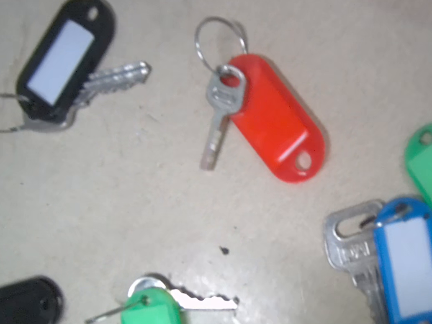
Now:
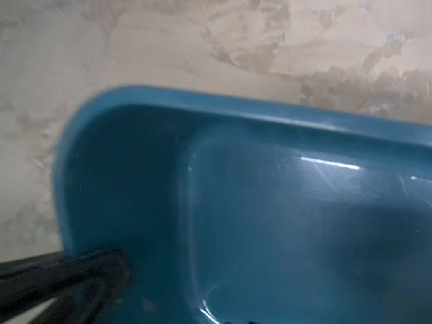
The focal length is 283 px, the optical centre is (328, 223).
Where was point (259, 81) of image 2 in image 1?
out of view
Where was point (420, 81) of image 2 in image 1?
out of view
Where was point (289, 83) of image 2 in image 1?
out of view
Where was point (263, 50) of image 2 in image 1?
out of view
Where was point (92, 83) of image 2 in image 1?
out of view
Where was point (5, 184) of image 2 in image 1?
out of view
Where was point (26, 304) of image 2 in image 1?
moved
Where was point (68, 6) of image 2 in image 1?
out of view
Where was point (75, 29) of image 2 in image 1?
out of view
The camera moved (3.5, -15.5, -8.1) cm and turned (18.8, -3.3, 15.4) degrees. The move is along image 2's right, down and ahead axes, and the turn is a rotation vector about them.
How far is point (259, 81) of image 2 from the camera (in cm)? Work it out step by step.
Match in image 1: out of view, so can't triangulate
Depth by eye ≈ 27.5 cm
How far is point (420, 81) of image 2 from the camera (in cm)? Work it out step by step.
Match in image 1: out of view, so can't triangulate
Depth by eye ≈ 24.2 cm
